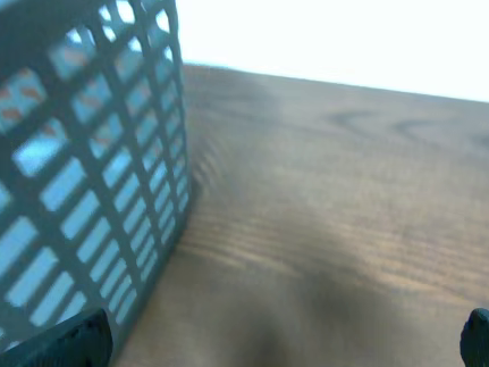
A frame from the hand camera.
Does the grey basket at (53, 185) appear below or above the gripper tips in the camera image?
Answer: Above.
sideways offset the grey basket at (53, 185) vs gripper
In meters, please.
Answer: Left: 0.101 metres.
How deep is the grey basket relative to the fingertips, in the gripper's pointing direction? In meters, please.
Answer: 0.076 metres.
